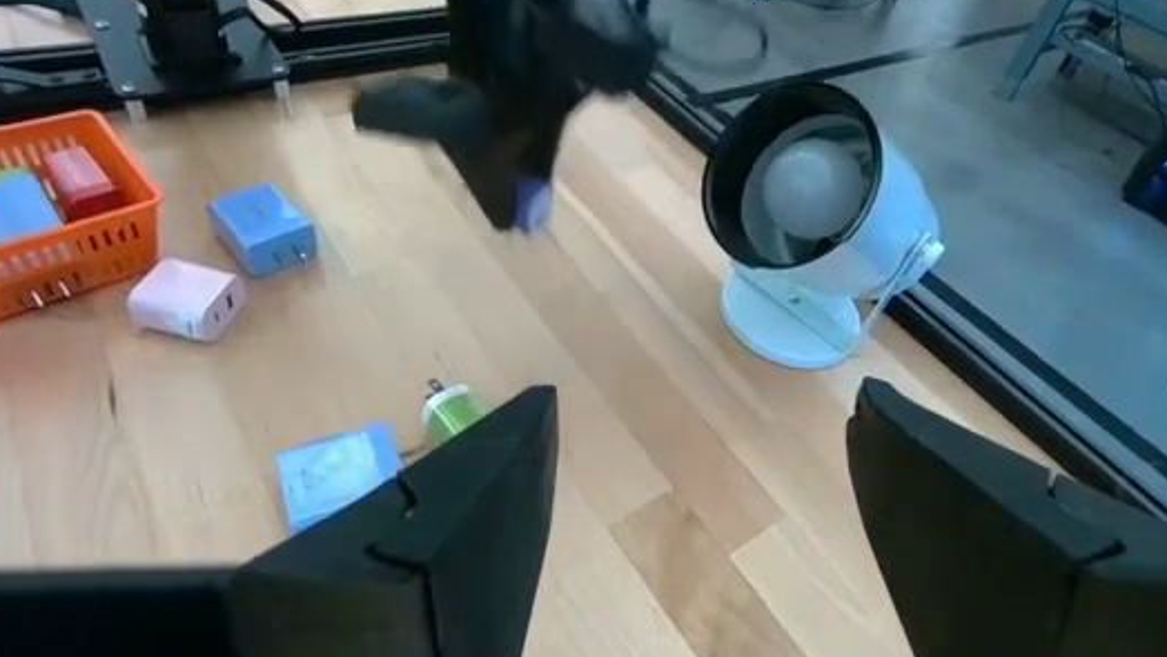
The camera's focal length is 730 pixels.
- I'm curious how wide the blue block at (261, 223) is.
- 2.0 in.
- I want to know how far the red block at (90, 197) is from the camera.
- 16.9 in.
